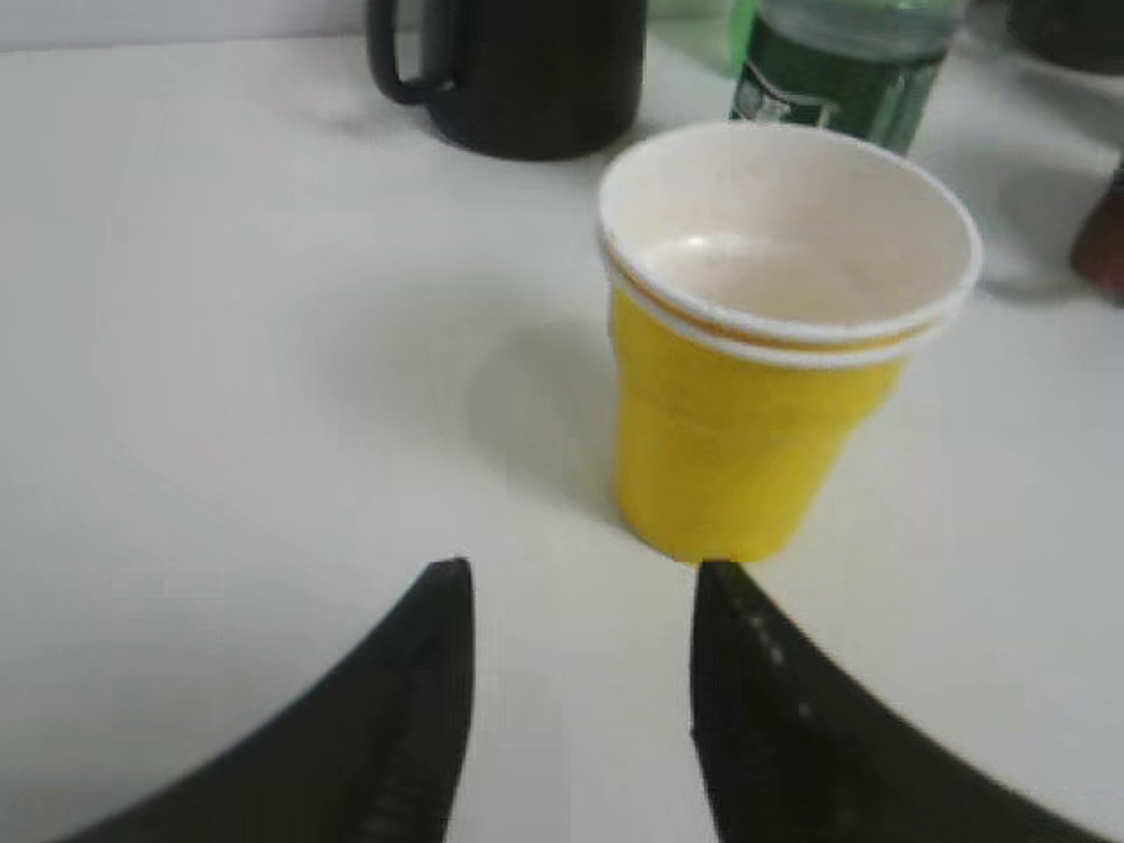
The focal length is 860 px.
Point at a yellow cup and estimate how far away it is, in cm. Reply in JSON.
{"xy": [743, 403], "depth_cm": 15.5}
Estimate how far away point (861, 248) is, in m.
0.178
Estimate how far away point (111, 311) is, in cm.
25.7
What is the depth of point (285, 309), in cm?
26.2
